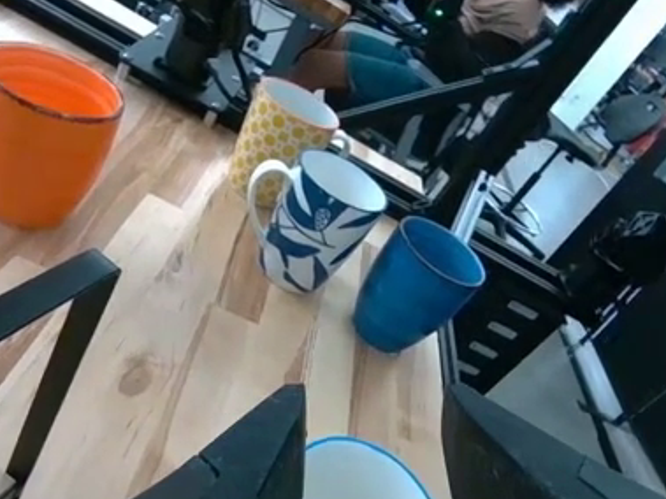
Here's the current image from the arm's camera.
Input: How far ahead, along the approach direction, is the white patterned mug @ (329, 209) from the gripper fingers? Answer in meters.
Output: The remaining forward travel before the fingers are even with the white patterned mug @ (329, 209) is 0.358 m.
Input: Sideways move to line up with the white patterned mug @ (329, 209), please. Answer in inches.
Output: Measured left/right from the fingertips, the white patterned mug @ (329, 209) sits 0.5 in left.
